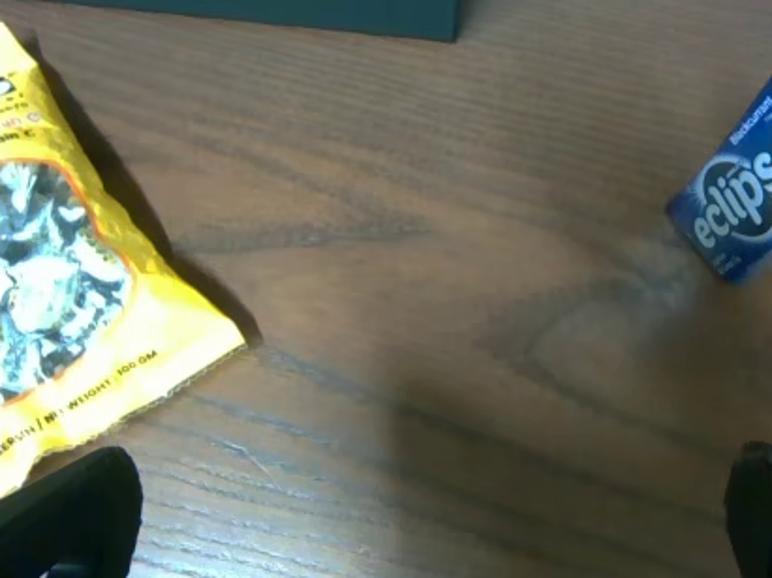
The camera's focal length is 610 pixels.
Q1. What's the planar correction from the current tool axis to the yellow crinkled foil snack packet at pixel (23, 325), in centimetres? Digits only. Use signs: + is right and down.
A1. -12.3, 2.1

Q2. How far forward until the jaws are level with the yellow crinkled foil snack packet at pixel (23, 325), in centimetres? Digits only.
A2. 8.7

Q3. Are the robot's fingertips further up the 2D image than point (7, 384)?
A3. no

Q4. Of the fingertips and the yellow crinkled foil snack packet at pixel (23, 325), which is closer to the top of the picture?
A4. the yellow crinkled foil snack packet at pixel (23, 325)

